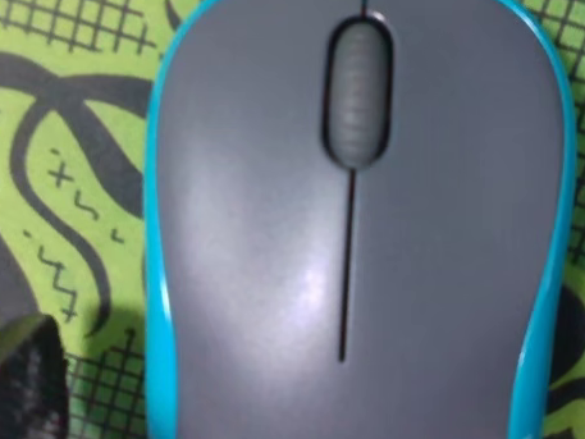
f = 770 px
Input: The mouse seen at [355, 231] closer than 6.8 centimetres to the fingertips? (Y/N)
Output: Y
